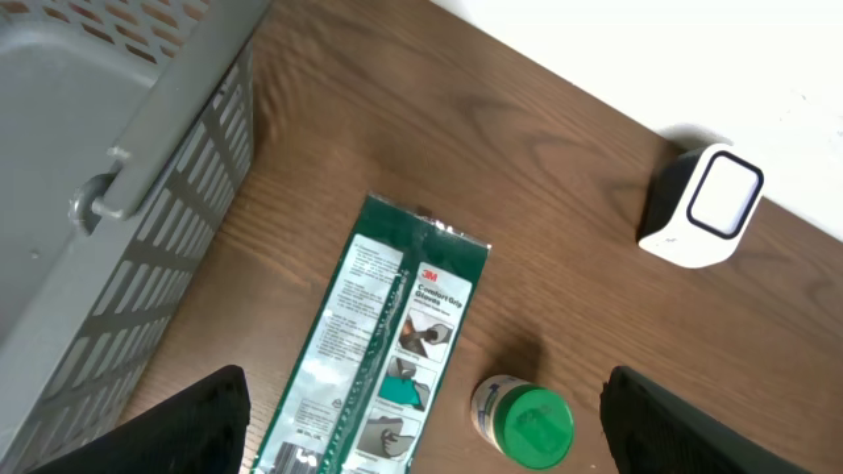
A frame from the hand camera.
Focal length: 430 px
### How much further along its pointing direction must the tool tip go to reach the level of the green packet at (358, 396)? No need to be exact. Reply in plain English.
22 centimetres in the pointing direction.

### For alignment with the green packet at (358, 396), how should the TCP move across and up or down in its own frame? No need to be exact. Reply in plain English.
Move 6 centimetres left and 23 centimetres down.

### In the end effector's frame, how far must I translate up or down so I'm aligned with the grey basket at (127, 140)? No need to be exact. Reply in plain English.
The gripper should go 4 centimetres up.

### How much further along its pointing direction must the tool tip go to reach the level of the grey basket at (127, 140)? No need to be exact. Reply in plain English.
7 centimetres in the pointing direction.

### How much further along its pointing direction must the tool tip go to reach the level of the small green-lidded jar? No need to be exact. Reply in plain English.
18 centimetres in the pointing direction.

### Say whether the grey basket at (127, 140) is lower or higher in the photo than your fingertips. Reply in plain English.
The grey basket at (127, 140) is higher in the photo.

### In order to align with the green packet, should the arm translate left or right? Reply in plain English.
Easy: left.

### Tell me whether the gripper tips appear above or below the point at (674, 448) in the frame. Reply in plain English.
The gripper tips appear above the point at (674, 448) in the frame.

